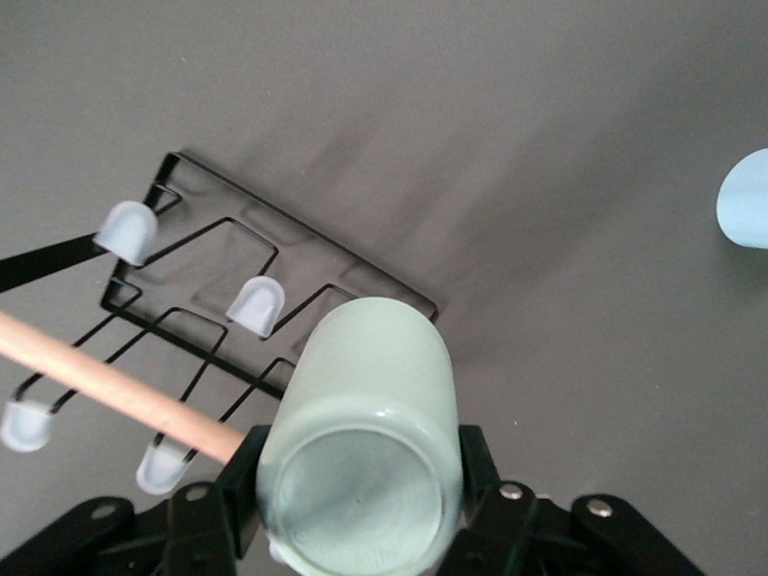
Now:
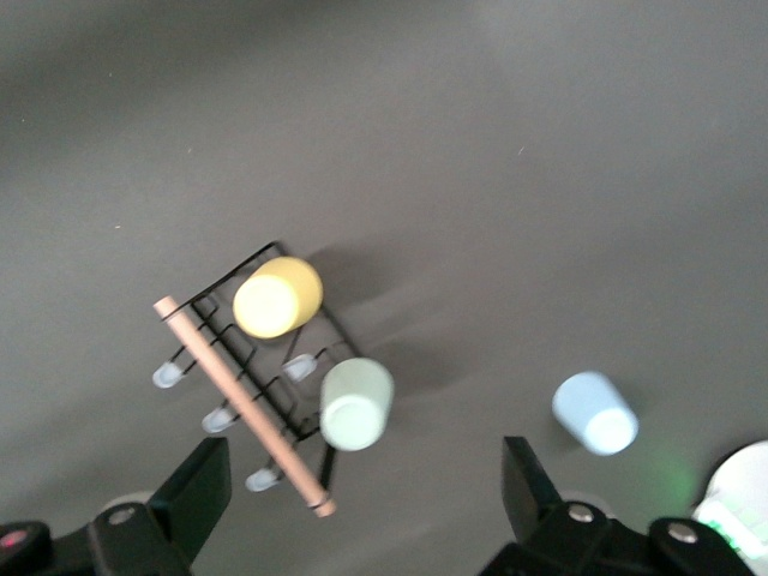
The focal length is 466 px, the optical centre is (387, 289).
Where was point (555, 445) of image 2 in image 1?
[746, 286]
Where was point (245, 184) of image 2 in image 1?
[85, 79]
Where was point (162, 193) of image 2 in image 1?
out of view
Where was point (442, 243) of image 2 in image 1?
[436, 30]
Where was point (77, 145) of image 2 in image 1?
out of view
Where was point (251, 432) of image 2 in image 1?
hidden
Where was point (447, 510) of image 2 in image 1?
[616, 449]
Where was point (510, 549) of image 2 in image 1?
on the gripper
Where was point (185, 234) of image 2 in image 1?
[41, 205]
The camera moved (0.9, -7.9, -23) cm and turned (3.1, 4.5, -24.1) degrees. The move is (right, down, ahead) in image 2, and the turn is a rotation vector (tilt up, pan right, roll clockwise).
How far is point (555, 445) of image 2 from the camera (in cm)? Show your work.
In image 1: (746, 286)
Lens distortion: small
Without the rotation = (746, 286) rotated by (-3.1, -4.5, 24.1) degrees = (662, 443)
Parallax in x = 662 - 555 = 107 px
Pixels from centre = 662 - 387 = 275 px
Depth = (focal length * move right - pixels from centre * move ahead) / parallax = (466 * 0.9 - 275 * (-23)) / 107 = (419.4 - (-6325)) / 107 = 6744.4 / 107 = 63.0 cm
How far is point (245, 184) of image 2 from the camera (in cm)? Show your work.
In image 1: (85, 79)
Lens distortion: small
Without the rotation = (85, 79) rotated by (-3.1, -4.5, 24.1) degrees = (153, -14)
Parallax in y = -14 - 184 = -198 px
Pixels from centre = -14 - 289 = -303 px
Depth = (focal length * move down - pixels from centre * move ahead) / parallax = (466 * (-7.9) - (-303) * (-23)) / (-198) = (-3681.4 - 6969) / (-198) = -10650.4 / (-198) = 53.8 cm
